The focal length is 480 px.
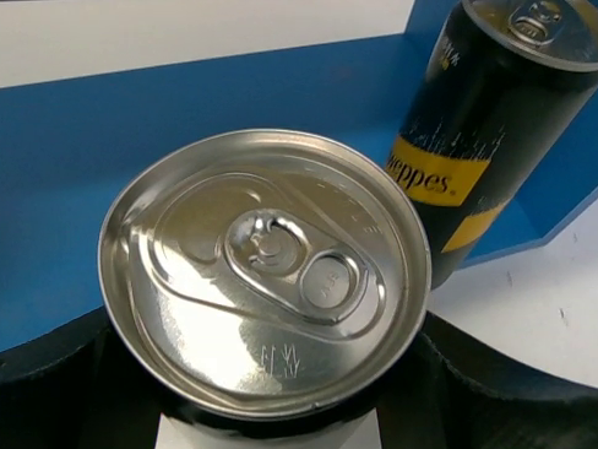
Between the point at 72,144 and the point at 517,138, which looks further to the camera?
the point at 72,144

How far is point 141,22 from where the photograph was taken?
0.369 m

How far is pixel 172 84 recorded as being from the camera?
330mm

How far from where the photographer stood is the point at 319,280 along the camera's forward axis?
0.271ft

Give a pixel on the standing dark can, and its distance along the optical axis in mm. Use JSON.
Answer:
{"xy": [503, 98], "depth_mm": 154}

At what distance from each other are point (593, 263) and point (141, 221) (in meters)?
0.303

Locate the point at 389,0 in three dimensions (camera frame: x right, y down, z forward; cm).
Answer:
(8.0, -19.8, 42.3)

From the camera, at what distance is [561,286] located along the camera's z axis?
290mm

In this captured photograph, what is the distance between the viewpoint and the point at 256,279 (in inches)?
3.30

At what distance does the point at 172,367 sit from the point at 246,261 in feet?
0.071

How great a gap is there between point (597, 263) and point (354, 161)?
271mm

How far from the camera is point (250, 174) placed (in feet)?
0.321

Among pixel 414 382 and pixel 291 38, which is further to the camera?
pixel 291 38

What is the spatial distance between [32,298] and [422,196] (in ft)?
0.641

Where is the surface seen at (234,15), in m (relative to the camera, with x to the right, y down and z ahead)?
(-0.052, -0.170, 0.387)

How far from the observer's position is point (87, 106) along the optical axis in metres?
0.310

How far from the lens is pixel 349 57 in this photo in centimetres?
36.7

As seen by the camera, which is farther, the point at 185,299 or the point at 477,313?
the point at 477,313
